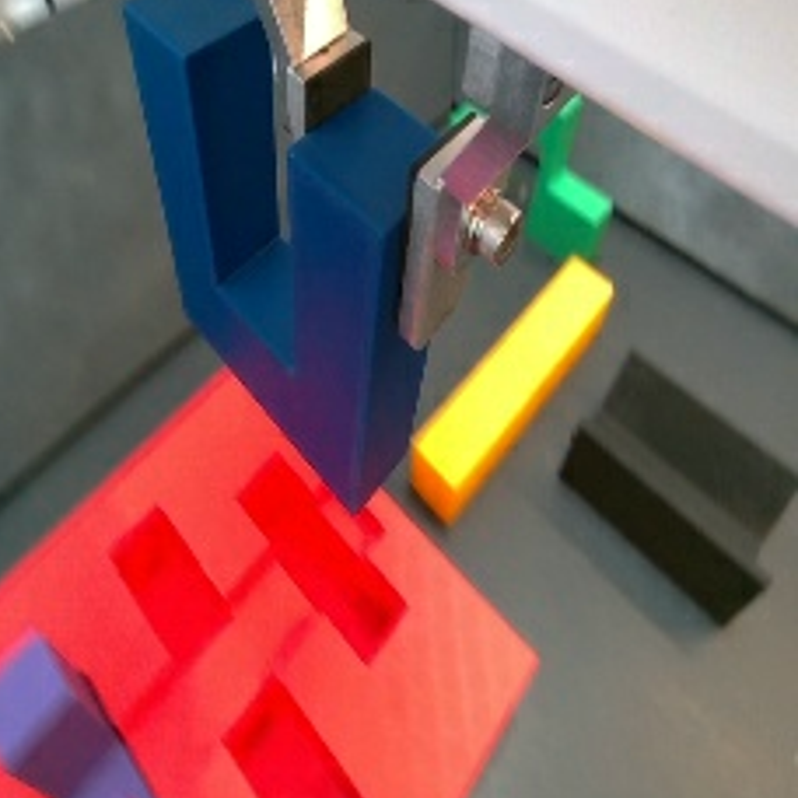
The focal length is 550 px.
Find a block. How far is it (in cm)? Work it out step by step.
Position in the image: (484, 414)
Edge pixels: (422, 495), (595, 270)
Apparent size = √((595 - 422)² + (495 - 270)²) = 284 px
True size ≈ 20.4 cm
Distance = focal length × true size / apparent size = 550 × 20.4 / 284 = 39.5 cm
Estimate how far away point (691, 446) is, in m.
0.380
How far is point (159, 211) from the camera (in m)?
0.440
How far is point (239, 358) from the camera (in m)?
0.209
